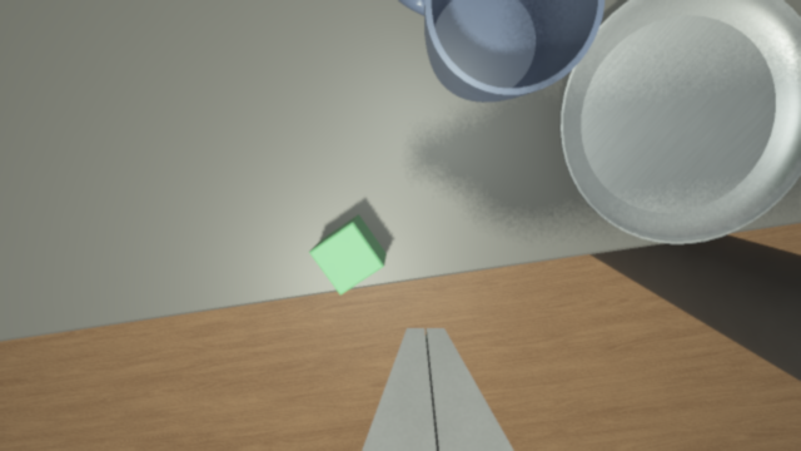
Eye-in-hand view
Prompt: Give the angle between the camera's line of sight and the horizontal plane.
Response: 80 degrees

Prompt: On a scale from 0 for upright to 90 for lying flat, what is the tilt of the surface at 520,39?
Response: 90 degrees

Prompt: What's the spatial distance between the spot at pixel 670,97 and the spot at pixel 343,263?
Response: 0.231 meters

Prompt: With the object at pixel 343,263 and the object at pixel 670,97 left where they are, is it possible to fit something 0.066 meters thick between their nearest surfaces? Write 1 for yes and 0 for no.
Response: 1

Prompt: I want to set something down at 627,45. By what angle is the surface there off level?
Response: 1 degree

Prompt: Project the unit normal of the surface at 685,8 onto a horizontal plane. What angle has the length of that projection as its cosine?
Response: 69 degrees

